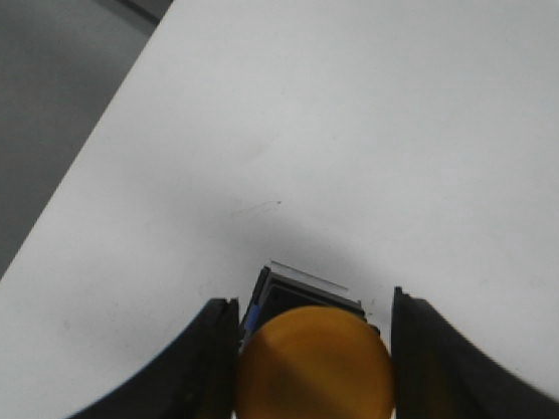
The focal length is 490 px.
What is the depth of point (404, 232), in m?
0.239
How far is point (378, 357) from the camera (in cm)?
11.4
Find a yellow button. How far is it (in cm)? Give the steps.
Pixel: (314, 407)
Edge pixels: (237, 389), (392, 389)
Apparent size = 392 - 237 = 155 px
Real size ≈ 3.5 cm
Depth = focal length · real size / apparent size = 490 · 3.5 / 155 = 11.1 cm
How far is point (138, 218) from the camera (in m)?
0.227
